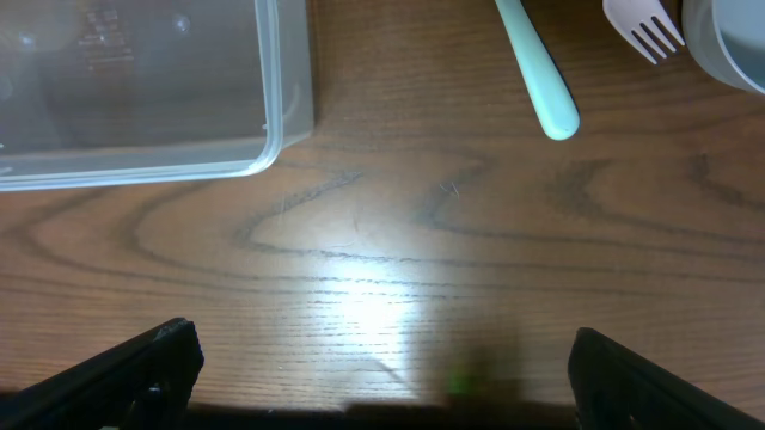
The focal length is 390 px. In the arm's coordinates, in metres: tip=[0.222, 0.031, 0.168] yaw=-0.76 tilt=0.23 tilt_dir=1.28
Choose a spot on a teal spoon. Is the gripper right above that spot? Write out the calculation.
Teal spoon: pixel (556, 111)
Spot straight below the gripper: (407, 206)
Error right in the picture ≈ 0.090 m
Error up in the picture ≈ 0.063 m
Picture right, in the arm's axes = (cos(yaw), sin(yaw)) = (cos(-0.76), sin(-0.76)) = (0.725, -0.689)
Picture up, in the arm's axes = (-sin(yaw), cos(yaw)) = (0.689, 0.725)
Move = error right × picture right + error up × picture up = 0.090 × (0.725, -0.689) + 0.063 × (0.689, 0.725) = (0.109, -0.016) m
Goal = tip + move = (0.222, 0.031) + (0.109, -0.016) = (0.331, 0.015) m
Length of the move = √(0.109² + (-0.016)²) = 0.110 m
Lined up (within 0.02 m)? 0.110 ≥ 0.02, so no
